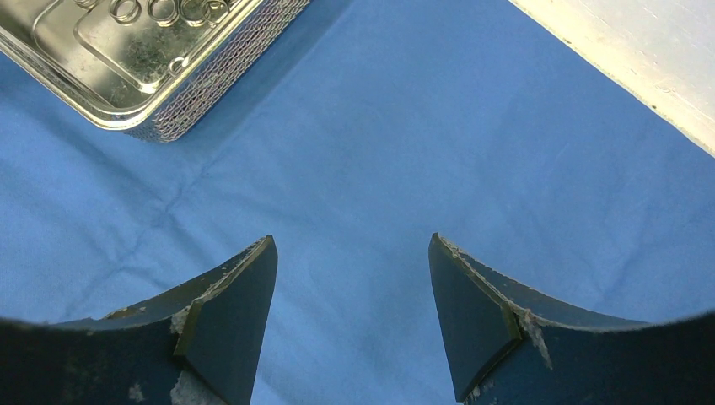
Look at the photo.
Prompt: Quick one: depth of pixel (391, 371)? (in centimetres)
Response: Depth: 28.6 centimeters.

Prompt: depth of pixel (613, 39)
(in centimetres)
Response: Looks like 34.5 centimeters.

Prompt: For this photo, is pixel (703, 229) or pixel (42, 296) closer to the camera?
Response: Pixel (42, 296) is the nearer one.

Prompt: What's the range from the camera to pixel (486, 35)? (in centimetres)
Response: Looks like 34.3 centimeters.

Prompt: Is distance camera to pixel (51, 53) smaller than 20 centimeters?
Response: no

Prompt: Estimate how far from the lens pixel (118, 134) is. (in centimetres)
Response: Maybe 29.9 centimeters.

